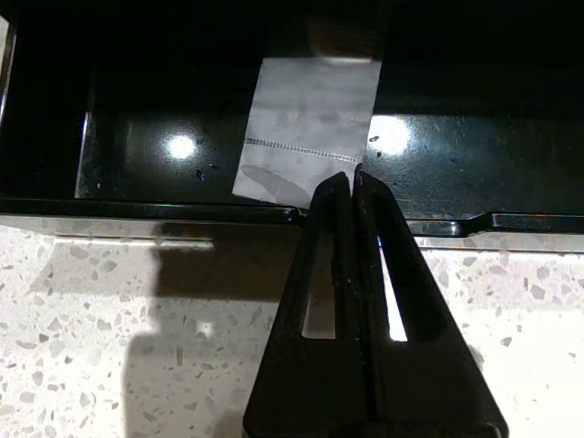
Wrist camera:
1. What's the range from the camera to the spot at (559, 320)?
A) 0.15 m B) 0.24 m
A
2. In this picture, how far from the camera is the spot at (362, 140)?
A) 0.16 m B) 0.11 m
A
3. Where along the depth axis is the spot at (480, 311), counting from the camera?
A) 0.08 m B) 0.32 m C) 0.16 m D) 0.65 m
C
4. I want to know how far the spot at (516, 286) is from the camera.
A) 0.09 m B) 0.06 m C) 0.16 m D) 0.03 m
C
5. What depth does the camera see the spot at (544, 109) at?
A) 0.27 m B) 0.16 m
B
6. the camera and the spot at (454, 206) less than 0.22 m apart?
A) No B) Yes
B
